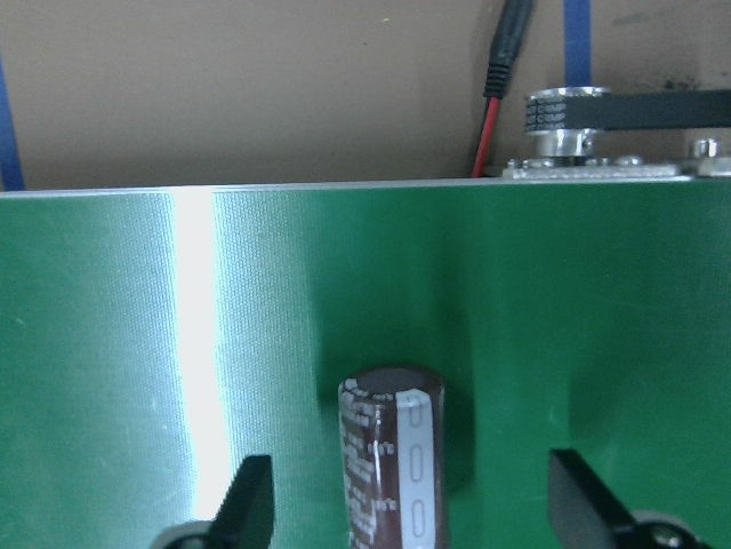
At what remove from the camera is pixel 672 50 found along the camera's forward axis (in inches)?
7.94

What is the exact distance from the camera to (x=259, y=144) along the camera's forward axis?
8.69 inches

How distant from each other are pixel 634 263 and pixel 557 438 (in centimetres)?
6.0

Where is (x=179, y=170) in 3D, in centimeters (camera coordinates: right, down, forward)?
(-8.2, -4.3, 22.6)

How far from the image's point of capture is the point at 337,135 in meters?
0.218

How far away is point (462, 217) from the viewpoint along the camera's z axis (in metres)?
0.155

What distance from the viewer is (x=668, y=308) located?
15.6cm

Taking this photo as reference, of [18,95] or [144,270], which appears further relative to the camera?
[18,95]

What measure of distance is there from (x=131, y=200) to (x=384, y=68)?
0.361ft

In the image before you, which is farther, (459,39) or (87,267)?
(459,39)

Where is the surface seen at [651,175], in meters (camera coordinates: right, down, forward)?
(0.078, -0.027, 0.147)

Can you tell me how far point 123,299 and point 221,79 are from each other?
101 millimetres

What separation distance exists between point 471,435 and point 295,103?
0.475 ft

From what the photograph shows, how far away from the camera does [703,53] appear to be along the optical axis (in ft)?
0.659

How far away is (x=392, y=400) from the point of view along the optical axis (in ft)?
0.481

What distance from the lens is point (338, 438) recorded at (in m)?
0.174

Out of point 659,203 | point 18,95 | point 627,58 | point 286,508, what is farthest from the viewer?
point 18,95

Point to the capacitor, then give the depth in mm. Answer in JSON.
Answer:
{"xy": [395, 459], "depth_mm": 149}
